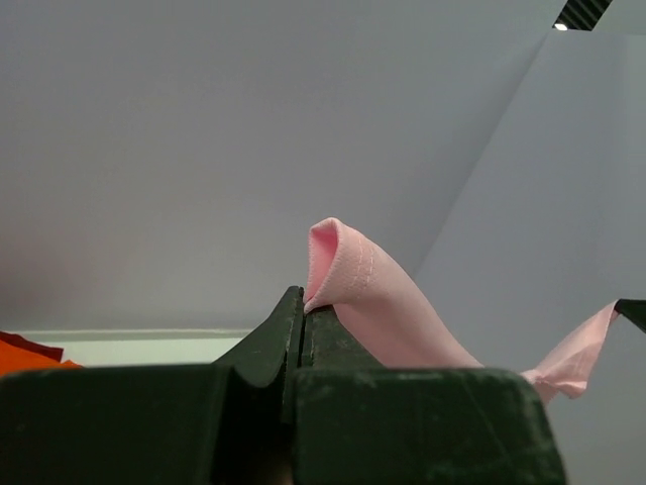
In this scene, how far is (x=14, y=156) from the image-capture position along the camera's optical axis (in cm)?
60.2

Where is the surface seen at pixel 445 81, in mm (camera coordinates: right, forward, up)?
(265, 867, 368)

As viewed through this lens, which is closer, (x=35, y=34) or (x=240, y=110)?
(x=35, y=34)

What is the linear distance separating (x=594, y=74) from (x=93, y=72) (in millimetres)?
956

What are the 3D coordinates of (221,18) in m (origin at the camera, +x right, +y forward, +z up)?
(-0.165, 0.618, 0.362)

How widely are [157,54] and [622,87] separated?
2.871 ft

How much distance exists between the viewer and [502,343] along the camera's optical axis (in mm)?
954

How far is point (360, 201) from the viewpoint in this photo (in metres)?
0.952

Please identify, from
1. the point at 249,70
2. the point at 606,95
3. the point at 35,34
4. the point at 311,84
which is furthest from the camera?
the point at 606,95

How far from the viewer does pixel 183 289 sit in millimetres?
871

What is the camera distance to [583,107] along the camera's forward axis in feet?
2.755

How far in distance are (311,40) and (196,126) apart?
25.4 centimetres

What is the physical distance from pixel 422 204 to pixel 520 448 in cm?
105.5

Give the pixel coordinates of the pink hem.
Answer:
(348, 273)

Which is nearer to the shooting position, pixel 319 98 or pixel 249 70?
pixel 249 70

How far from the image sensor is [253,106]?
718 mm

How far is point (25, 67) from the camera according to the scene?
0.551 meters

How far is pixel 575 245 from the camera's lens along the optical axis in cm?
83.5
